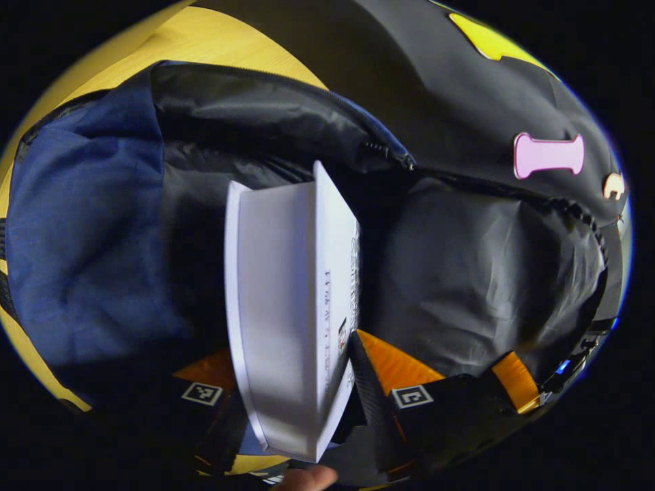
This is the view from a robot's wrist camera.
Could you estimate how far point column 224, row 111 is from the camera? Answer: 84 millimetres
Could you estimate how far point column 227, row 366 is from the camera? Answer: 81 millimetres
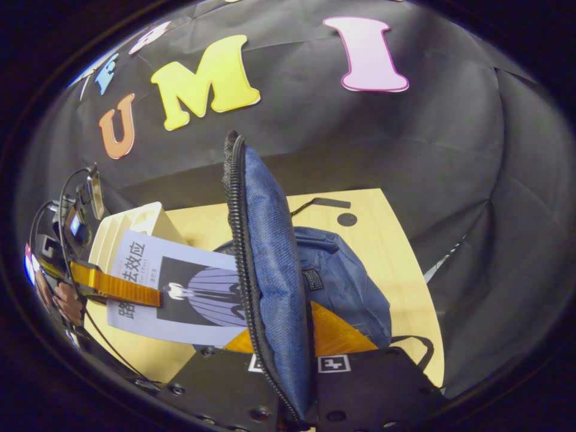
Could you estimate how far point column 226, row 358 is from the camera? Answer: 62 millimetres
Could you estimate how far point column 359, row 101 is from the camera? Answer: 402 millimetres
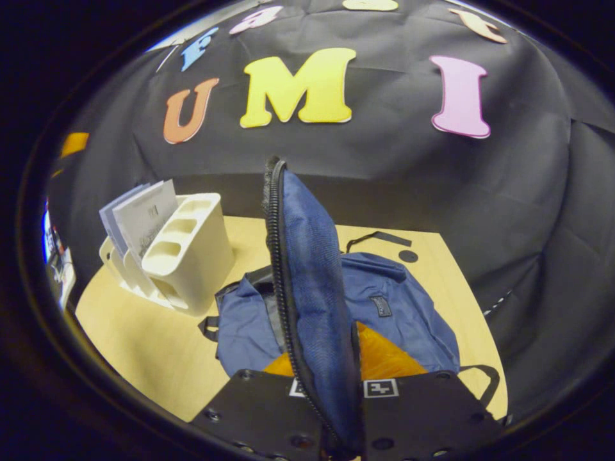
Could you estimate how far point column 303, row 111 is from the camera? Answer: 525 millimetres
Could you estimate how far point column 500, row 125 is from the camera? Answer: 328 millimetres
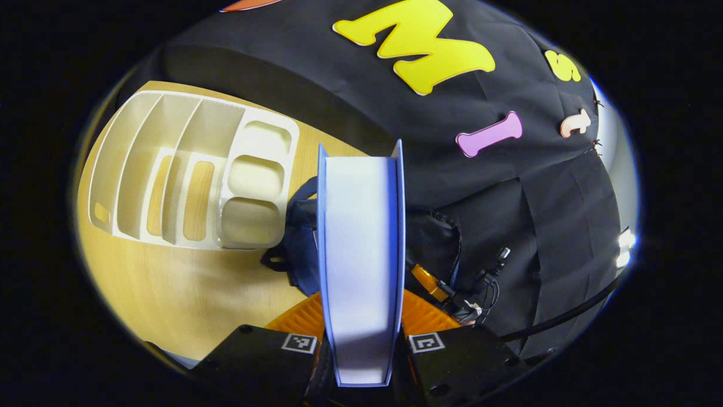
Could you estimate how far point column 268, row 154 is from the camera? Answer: 254 millimetres
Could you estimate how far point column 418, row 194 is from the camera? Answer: 804 millimetres
